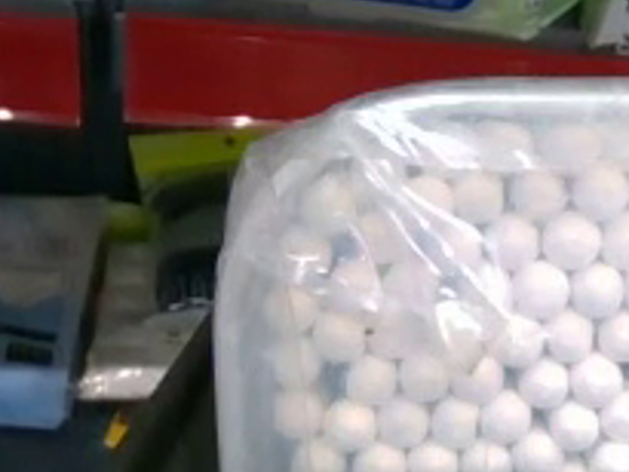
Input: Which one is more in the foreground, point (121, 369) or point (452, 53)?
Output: point (452, 53)
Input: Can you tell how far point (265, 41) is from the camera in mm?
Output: 404
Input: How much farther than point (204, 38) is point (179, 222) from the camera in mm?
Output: 403
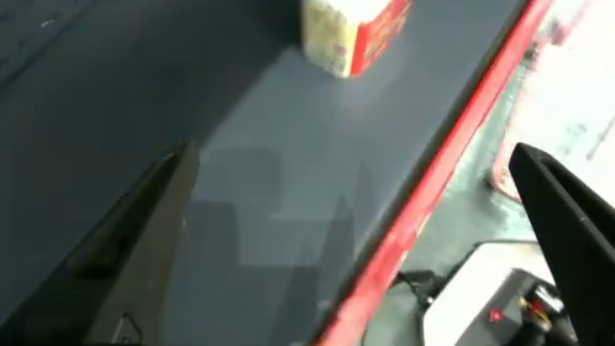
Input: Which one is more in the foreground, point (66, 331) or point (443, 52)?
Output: point (66, 331)
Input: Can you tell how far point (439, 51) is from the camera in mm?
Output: 309
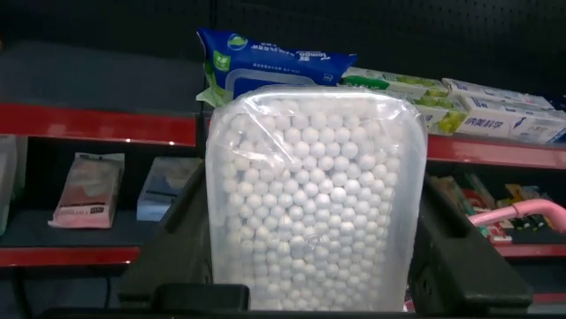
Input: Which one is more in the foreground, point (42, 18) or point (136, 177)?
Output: point (42, 18)
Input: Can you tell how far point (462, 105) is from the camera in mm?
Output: 493
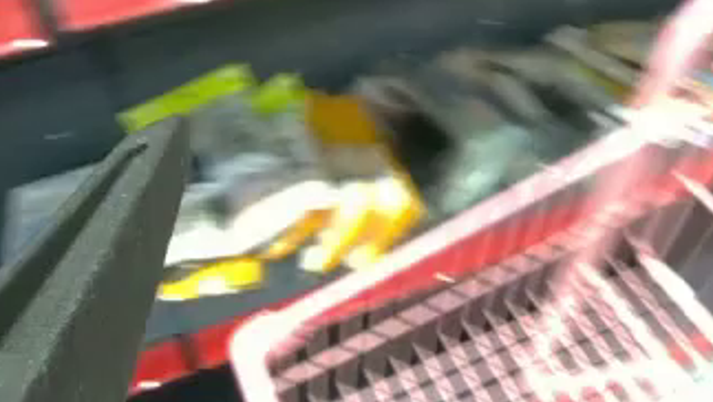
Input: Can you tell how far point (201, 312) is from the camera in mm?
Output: 803
